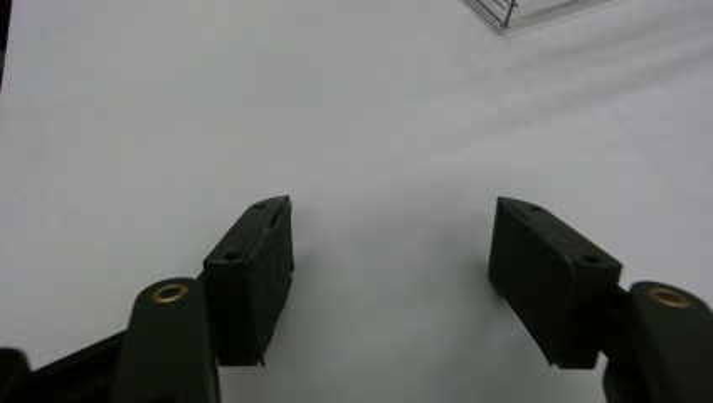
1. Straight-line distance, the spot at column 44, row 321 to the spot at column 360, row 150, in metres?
~0.11 m.
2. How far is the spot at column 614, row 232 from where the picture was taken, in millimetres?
~100 mm.
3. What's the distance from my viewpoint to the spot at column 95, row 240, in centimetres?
~11 cm.
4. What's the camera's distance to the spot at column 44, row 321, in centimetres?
~10 cm.
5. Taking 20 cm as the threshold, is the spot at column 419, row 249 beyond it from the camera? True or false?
False.
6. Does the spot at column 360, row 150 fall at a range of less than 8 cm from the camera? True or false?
False.
